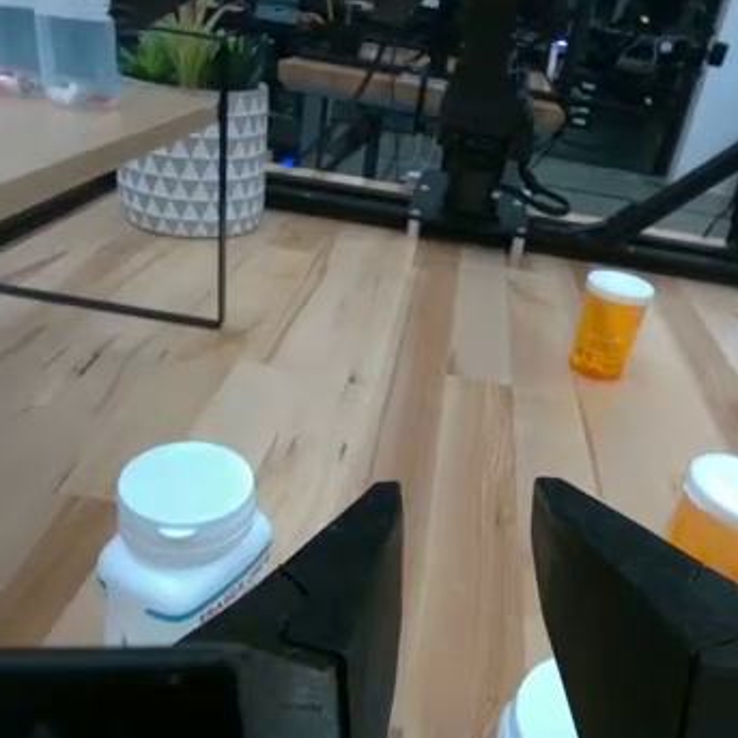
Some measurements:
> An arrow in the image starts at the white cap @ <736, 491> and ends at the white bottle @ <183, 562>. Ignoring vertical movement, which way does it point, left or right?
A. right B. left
B. left
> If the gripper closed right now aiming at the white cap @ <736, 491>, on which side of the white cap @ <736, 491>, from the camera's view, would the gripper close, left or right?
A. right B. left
B. left
